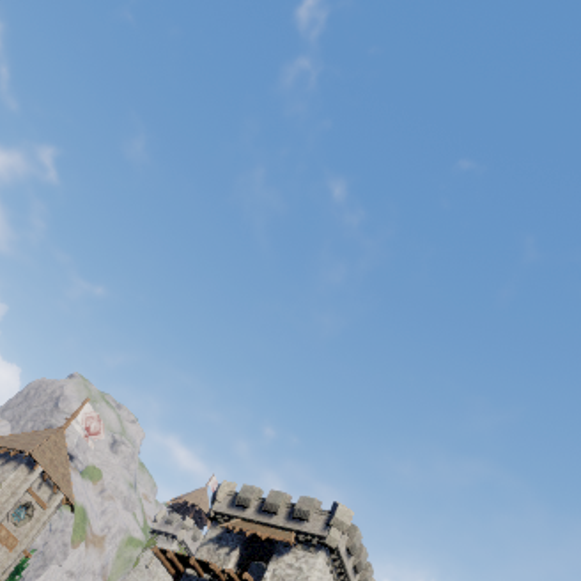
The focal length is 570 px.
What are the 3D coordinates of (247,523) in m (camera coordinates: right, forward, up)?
(-3.39, 40.65, -17.94)

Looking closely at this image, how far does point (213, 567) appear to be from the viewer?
36.0 metres

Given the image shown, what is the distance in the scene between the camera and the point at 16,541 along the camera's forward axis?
130 ft

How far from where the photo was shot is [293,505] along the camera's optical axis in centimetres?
4111

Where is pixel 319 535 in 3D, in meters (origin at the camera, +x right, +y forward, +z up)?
(1.99, 38.22, -17.66)

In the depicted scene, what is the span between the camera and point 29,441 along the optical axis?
43.6 metres

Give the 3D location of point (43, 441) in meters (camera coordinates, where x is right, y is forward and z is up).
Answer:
(-20.31, 43.39, -12.56)

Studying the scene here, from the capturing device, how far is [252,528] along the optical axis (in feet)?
130

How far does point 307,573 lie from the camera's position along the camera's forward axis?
36.5m

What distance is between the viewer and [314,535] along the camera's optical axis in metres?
38.4

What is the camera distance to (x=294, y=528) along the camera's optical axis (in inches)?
1542

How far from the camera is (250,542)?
40.4 m
